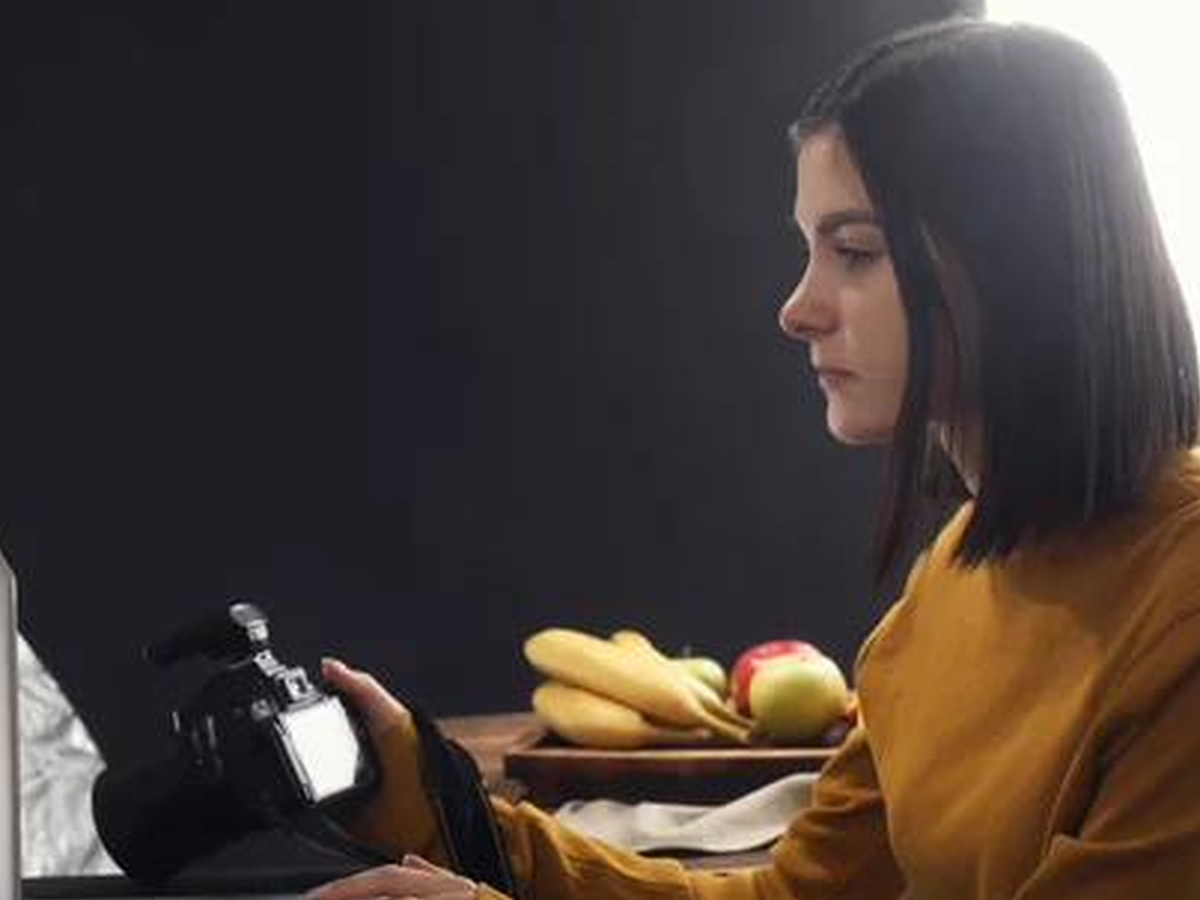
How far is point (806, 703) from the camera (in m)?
2.287
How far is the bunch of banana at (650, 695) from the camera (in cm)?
233.2
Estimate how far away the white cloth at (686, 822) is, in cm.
210.0
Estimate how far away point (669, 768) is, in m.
2.232
